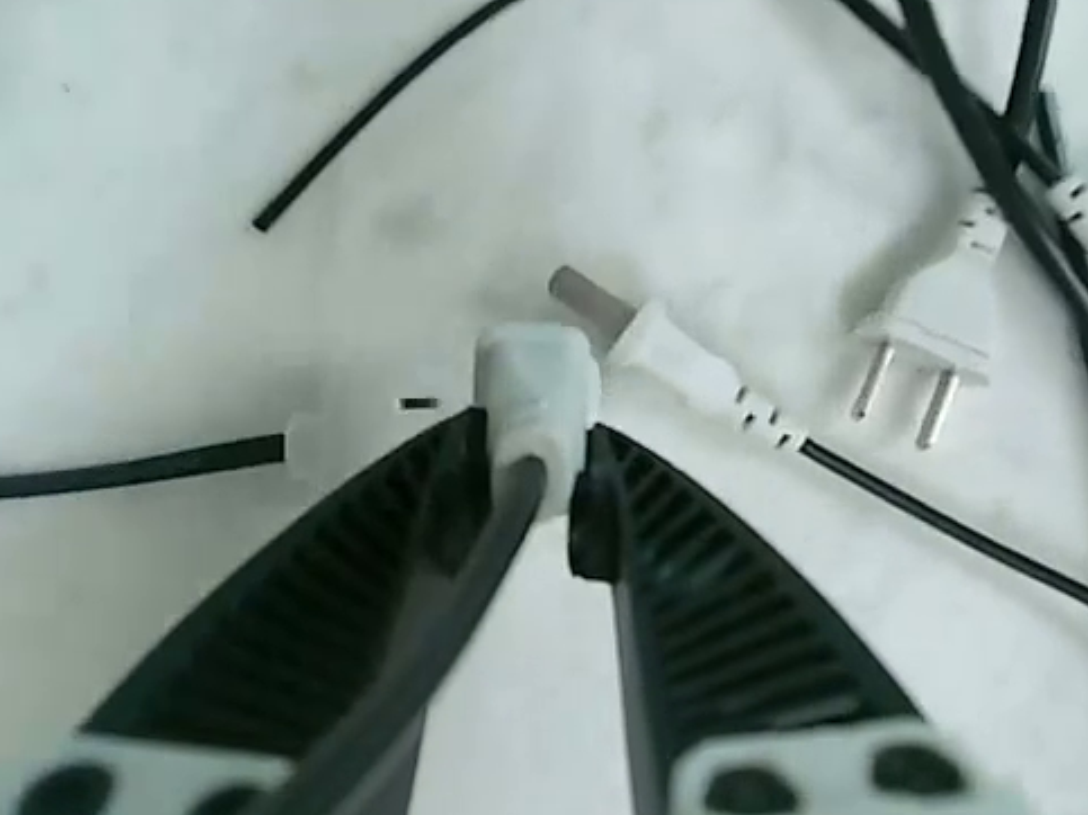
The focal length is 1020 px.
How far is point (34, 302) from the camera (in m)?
0.200
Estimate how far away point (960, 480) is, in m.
0.191
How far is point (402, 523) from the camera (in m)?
0.110
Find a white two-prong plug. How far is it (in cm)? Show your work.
Position in the image: (933, 325)
Endpoints: (897, 286), (990, 364)
Apparent span = sqrt((990 - 897)^2 + (364 - 286)^2) = 121 px
Real span: about 2.1 cm
Depth = focal length * real span / apparent span = 1020 * 2.1 / 121 = 17.7 cm
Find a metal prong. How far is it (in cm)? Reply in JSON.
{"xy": [884, 359], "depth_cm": 19.2}
